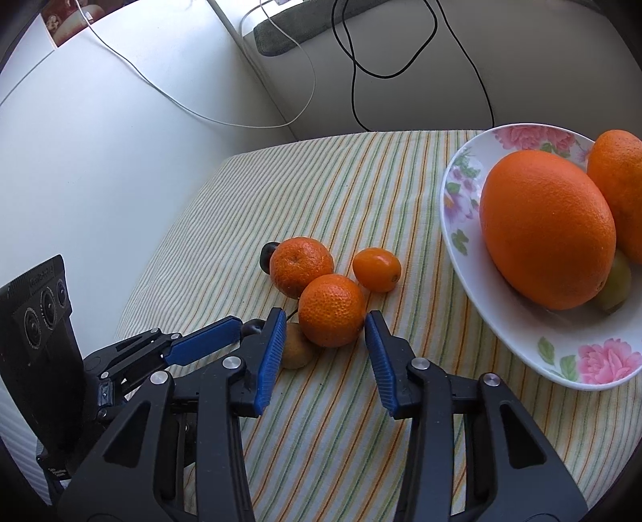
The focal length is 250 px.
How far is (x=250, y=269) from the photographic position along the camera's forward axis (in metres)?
0.198

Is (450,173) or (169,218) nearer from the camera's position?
(450,173)

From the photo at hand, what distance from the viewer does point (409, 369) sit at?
0.074 m

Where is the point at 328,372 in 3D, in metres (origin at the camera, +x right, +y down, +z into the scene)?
(0.003, 0.065, 0.124)

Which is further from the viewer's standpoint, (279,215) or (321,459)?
(279,215)

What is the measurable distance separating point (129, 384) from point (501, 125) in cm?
56.6

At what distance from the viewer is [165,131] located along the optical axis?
0.294 meters

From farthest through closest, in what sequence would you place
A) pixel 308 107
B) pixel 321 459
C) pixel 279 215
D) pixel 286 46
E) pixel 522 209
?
pixel 308 107 → pixel 286 46 → pixel 279 215 → pixel 321 459 → pixel 522 209

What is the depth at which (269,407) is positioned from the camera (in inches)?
4.77

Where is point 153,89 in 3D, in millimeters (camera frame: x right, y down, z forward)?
(-264, -256, 252)

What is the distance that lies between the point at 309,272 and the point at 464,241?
0.083 m

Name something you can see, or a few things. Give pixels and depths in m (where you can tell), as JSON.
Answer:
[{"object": "floral bowl", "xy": [518, 345], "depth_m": 0.066}, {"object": "kiwi", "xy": [296, 349], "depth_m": 0.123}, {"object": "mandarin", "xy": [331, 315], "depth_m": 0.111}, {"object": "greenish fruit", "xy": [616, 287]}]

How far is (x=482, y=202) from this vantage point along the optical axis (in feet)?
0.311

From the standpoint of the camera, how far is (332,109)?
1.412 ft

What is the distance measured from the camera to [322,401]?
0.373 feet

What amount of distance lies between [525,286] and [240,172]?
34.2 cm

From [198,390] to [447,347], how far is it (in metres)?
0.111

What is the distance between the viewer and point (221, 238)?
0.804ft
